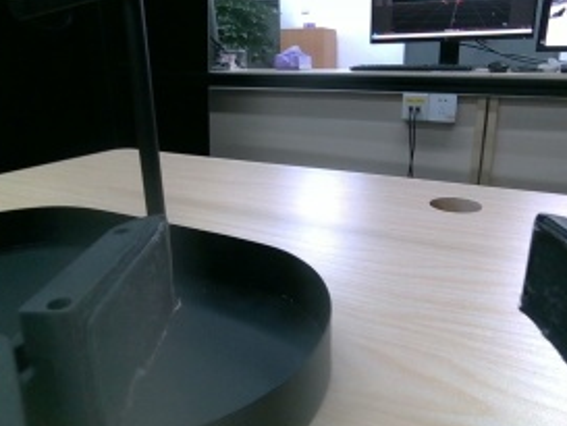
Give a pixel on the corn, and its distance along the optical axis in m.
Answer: I can't tell, because I don't see any corn.
